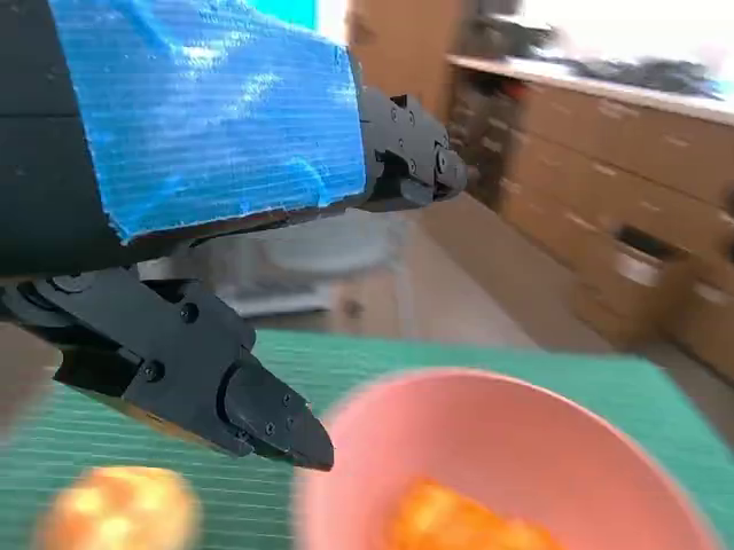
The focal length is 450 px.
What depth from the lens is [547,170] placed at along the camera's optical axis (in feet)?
7.96

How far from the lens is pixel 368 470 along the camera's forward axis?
0.26 m

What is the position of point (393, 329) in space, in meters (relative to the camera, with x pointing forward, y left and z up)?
(1.612, -0.102, -0.184)

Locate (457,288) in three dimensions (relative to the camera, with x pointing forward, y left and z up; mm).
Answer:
(2069, -420, -47)

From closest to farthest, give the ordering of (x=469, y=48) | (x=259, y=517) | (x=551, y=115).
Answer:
(x=259, y=517), (x=551, y=115), (x=469, y=48)

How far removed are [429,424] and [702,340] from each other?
1892 mm

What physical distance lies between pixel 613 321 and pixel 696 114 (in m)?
0.84

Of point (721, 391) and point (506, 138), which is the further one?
point (506, 138)

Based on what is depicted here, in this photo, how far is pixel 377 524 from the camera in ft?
0.83

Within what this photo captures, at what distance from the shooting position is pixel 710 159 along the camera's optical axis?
1637mm

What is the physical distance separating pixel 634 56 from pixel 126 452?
270.0cm

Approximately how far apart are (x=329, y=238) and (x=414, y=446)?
750mm

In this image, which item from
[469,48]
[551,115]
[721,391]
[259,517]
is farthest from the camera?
[469,48]

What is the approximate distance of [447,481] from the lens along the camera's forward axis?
0.29 meters

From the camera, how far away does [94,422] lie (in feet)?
1.15

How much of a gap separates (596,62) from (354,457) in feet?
9.00

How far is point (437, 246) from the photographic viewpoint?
2.46 metres

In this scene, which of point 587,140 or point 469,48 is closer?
point 587,140

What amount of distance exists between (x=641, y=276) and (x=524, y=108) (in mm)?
1326

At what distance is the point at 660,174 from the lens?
182.0 cm

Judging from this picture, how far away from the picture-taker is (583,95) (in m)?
2.16

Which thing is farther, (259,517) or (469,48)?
(469,48)

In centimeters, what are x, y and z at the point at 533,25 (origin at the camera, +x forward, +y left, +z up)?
(280.3, -105.9, 158.8)
